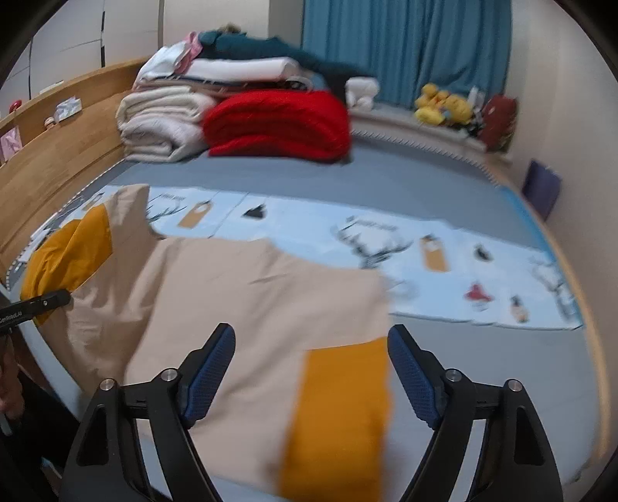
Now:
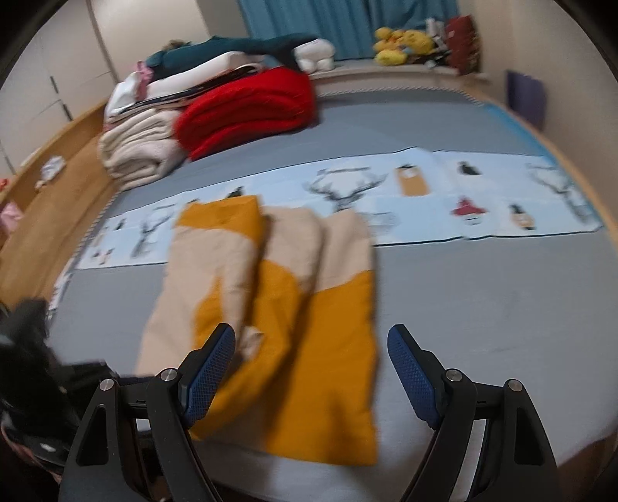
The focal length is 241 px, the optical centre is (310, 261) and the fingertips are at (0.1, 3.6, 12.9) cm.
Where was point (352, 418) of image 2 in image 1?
[360, 462]
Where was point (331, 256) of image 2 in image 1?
[354, 314]
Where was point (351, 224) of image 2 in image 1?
[376, 285]
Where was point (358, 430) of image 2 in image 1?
[365, 473]
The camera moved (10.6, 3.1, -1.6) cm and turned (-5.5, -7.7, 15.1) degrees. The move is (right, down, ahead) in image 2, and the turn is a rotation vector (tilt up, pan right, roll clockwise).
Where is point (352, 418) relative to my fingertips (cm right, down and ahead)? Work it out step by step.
Same point in image 1: (360, 462)
Lens distortion: too large to triangulate
Depth ≈ 22.4 cm
Right of the camera ≈ 4.6 cm
Down from the camera ≈ 17.6 cm
Offset = (right, down, depth) − fingertips = (4.6, 17.6, 22.4) − (0.1, 3.6, 12.9) = (4.5, 14.0, 9.5) cm
If I closed now, would that point be between the fingertips? no
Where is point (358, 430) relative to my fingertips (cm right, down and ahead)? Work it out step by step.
Same point in image 1: (365, 473)
Lens distortion: too large to triangulate
Depth ≈ 21.3 cm
Right of the camera ≈ 5.3 cm
Down from the camera ≈ 18.7 cm
Offset = (right, down, depth) − fingertips = (5.3, 18.7, 21.3) − (0.1, 3.6, 12.9) = (5.2, 15.1, 8.4) cm
If I closed now, would that point be between the fingertips? no
